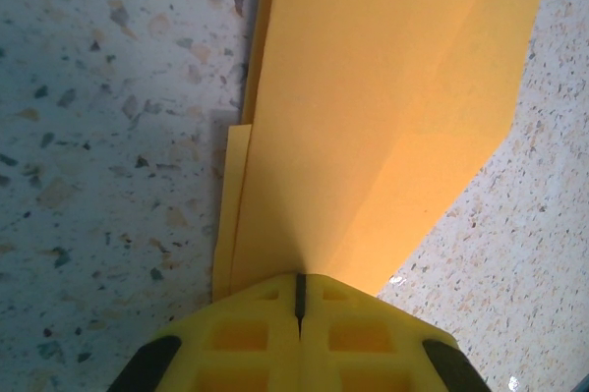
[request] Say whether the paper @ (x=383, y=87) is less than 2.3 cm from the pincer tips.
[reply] Nope.
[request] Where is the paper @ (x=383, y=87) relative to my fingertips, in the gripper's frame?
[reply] Right by 2.0 cm; up by 4.6 cm; forward by 2.2 cm.
